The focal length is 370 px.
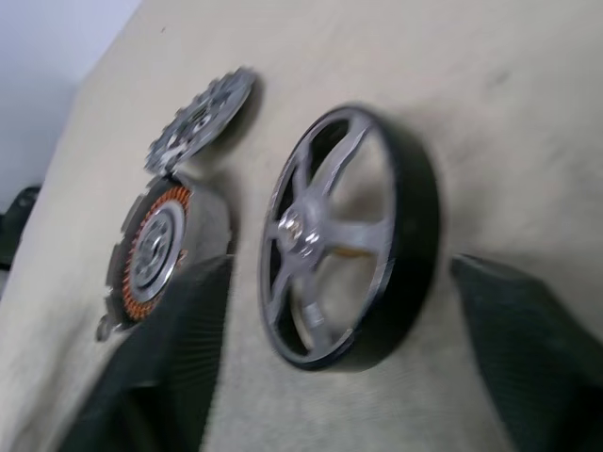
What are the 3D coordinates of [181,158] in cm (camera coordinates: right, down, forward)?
(-6.9, -4.0, 22.4)

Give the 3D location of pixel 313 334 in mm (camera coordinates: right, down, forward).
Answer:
(5, 32, 109)

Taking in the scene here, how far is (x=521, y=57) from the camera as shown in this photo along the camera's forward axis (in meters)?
0.12

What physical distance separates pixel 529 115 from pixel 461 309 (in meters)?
0.06

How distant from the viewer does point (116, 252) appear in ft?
0.78

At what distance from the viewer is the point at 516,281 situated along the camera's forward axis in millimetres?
76

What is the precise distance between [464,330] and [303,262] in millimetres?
51

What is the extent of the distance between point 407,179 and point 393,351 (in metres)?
0.05

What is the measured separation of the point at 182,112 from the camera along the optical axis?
0.864 feet

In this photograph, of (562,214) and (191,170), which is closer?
(562,214)

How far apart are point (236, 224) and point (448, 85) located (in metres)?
0.12

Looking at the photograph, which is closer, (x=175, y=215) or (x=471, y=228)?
(x=471, y=228)

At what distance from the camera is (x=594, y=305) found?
8.3cm

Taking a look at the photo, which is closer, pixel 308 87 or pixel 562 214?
pixel 562 214

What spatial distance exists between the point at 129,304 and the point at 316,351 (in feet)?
0.47

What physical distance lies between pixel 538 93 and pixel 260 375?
0.13 metres

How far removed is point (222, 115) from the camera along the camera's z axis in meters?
0.22

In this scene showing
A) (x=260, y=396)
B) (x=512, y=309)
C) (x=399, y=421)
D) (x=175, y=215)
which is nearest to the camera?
(x=512, y=309)

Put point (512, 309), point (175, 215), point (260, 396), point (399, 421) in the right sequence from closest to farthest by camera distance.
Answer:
point (512, 309) < point (399, 421) < point (260, 396) < point (175, 215)

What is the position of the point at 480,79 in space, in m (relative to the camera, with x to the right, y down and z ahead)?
(0.061, -0.048, 0.122)

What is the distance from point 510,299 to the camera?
7.2cm

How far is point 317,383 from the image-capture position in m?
0.12

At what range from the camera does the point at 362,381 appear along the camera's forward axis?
0.11m
